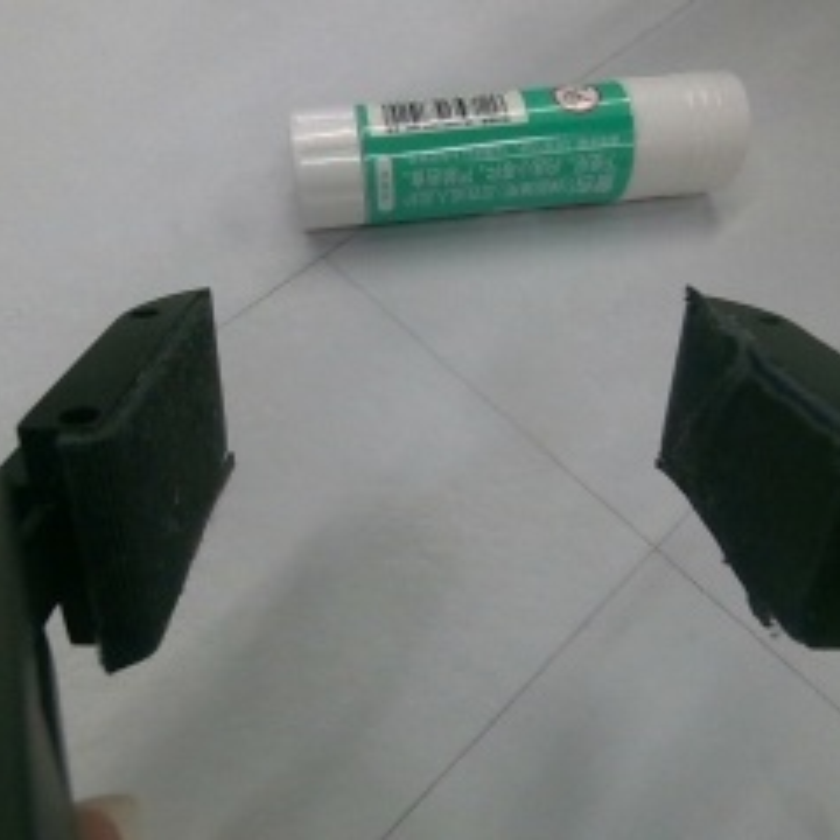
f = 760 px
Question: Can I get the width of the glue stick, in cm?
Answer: 2.3

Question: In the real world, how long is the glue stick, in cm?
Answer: 9.5

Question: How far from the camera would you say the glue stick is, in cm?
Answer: 15.6

